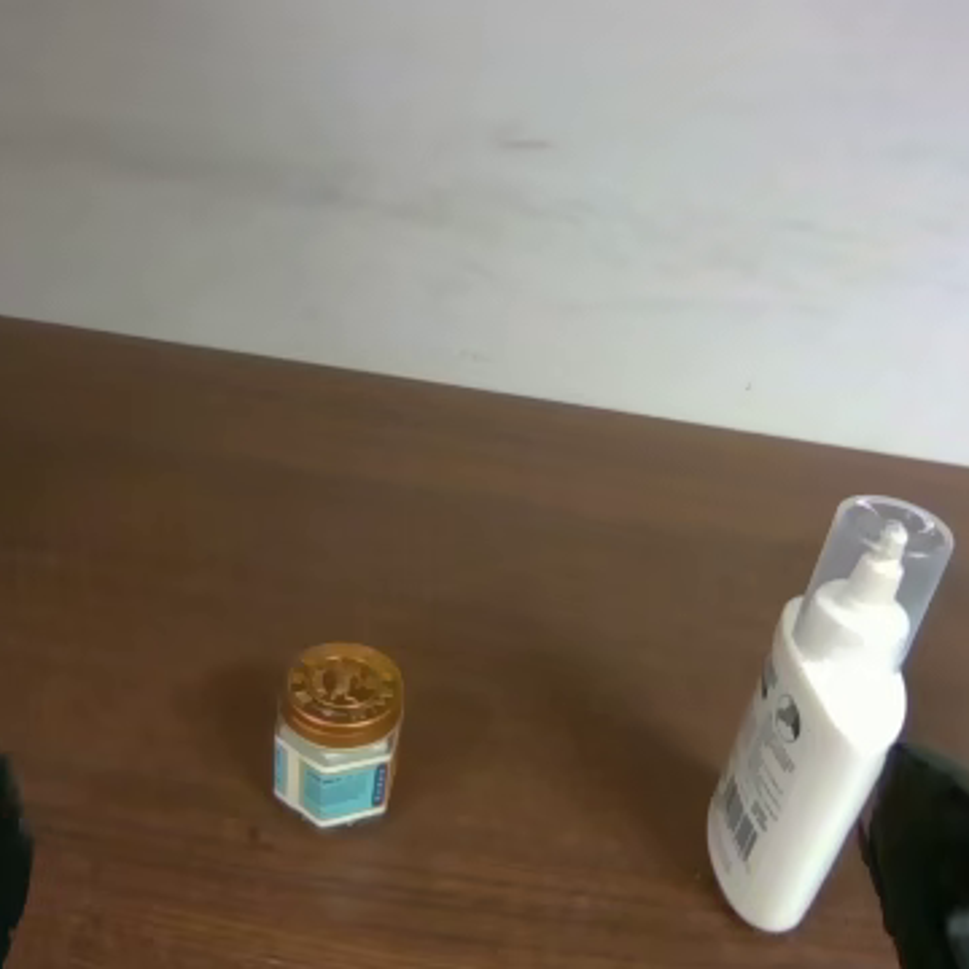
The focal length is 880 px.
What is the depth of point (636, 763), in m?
0.337
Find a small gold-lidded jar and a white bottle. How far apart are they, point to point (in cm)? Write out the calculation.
Small gold-lidded jar: at (340, 738), depth ≈ 26.9 cm
White bottle: at (819, 714), depth ≈ 23.2 cm
Offset across the image ≈ 13.3 cm
Depth offset = 26.9 − 23.2 = 3.7 cm
Straight-line distance = √(offset across the image² + depth offset²) = √(13.3² + 3.7²) = 13.8 cm
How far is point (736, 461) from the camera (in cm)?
58.2
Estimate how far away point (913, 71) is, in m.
0.512
